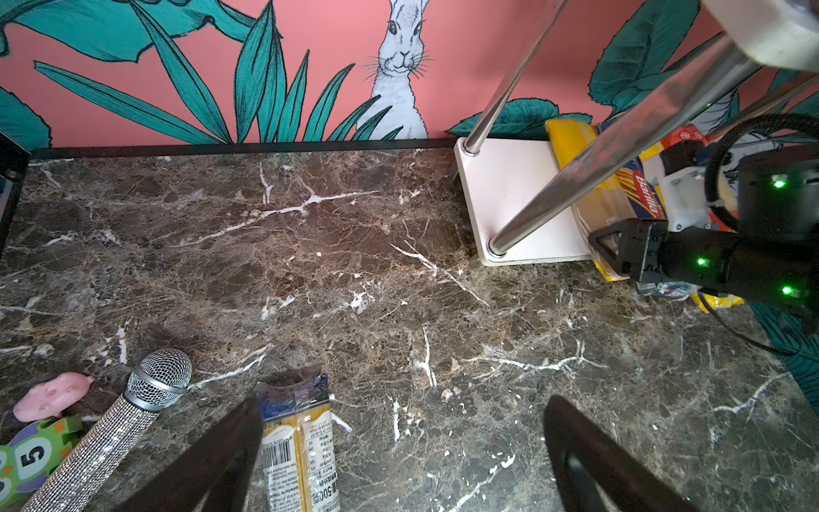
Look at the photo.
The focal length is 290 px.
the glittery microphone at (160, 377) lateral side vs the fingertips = left
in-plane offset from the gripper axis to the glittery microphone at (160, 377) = left 23.0 cm, down 14.2 cm
